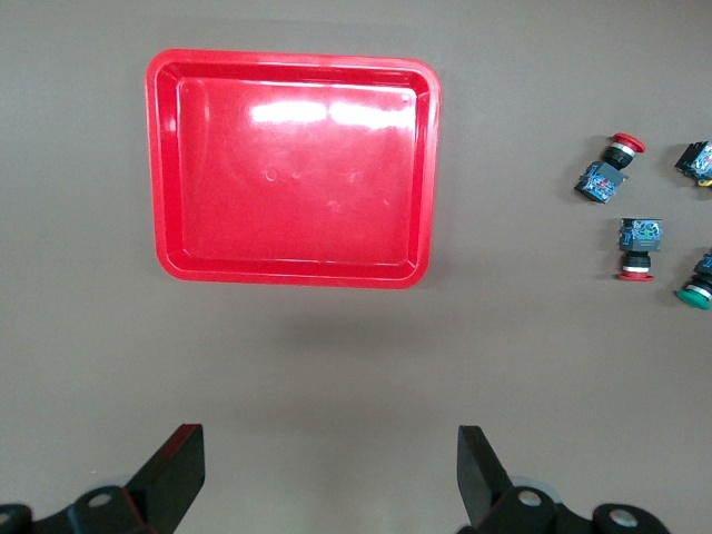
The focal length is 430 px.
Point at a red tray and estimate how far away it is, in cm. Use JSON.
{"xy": [293, 160], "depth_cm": 52.5}
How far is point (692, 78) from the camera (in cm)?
50.5
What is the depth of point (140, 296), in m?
0.564
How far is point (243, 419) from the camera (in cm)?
60.5
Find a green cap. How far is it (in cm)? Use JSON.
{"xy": [691, 297], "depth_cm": 54.1}
